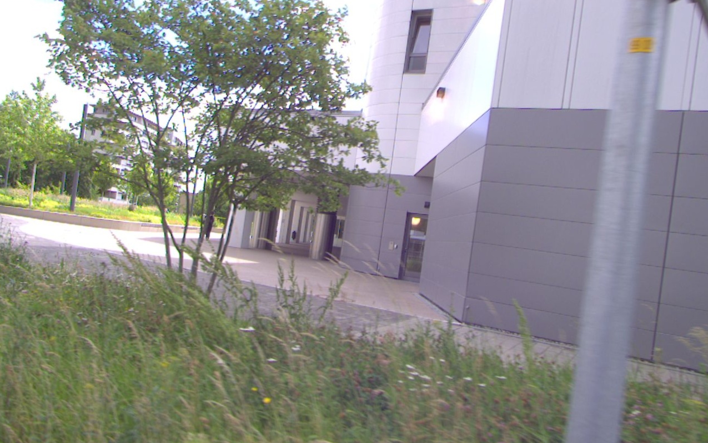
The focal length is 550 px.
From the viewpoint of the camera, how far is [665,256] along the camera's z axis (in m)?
7.81

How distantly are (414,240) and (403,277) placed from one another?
255cm

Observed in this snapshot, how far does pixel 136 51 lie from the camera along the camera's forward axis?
502cm

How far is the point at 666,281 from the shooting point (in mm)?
7791

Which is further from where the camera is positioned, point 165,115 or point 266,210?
point 266,210

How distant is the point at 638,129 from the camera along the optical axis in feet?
5.74

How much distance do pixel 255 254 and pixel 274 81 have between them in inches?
683

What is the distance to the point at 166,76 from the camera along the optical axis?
581 centimetres

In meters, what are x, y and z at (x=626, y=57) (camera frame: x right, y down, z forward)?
(0.88, -0.51, 1.77)

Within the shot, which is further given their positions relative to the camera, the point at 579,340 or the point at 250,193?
the point at 579,340

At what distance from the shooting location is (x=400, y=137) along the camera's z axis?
19662 mm

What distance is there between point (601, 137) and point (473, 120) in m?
2.62

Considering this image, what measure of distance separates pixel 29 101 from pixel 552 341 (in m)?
26.3

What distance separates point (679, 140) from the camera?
787cm

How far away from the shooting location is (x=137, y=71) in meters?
4.72

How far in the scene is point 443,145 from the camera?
1369 centimetres

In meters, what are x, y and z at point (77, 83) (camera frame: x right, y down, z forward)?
(-2.78, -1.33, 5.59)

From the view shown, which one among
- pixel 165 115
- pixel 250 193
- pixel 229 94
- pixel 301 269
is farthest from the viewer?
pixel 301 269

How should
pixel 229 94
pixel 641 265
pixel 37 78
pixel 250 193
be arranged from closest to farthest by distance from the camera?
1. pixel 641 265
2. pixel 229 94
3. pixel 250 193
4. pixel 37 78

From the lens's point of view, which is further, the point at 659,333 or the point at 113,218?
the point at 113,218

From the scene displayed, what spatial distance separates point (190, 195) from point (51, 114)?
25.5m

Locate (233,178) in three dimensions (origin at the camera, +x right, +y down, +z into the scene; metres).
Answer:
(-1.30, -0.45, 5.99)

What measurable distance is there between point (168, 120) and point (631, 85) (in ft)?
15.1
